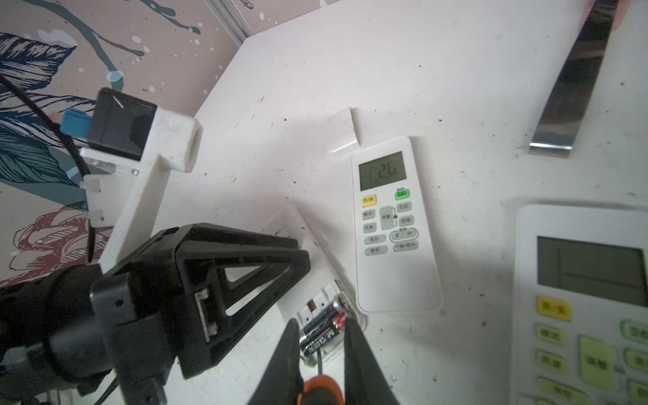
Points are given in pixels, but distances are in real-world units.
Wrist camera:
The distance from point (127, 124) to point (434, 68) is 0.26 m.
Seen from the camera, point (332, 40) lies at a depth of 0.36 m.
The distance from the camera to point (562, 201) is 0.14 m.
